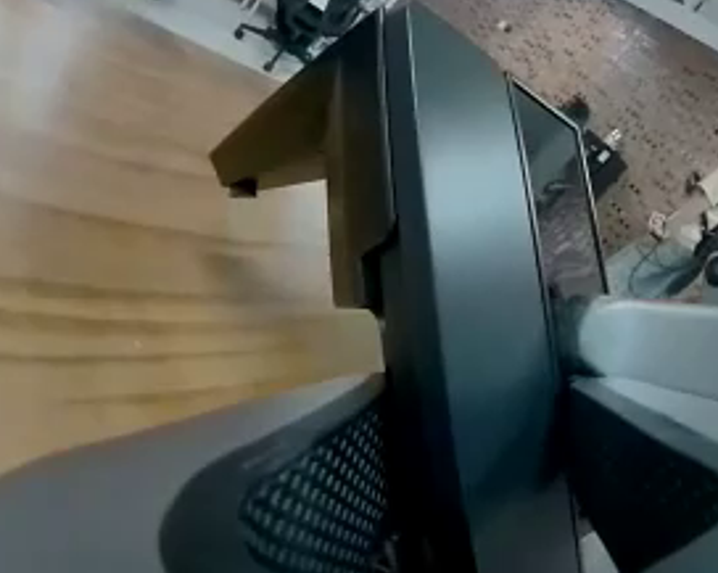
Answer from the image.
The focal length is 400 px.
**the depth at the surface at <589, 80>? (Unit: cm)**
312.9 centimeters

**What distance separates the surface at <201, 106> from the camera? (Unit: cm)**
26.3 centimeters

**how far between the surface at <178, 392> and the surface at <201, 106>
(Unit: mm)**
196 millimeters

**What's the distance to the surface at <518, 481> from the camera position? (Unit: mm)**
95 millimeters

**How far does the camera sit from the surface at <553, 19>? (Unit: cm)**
341.9 centimeters

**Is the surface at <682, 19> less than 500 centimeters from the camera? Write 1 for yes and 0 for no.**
1

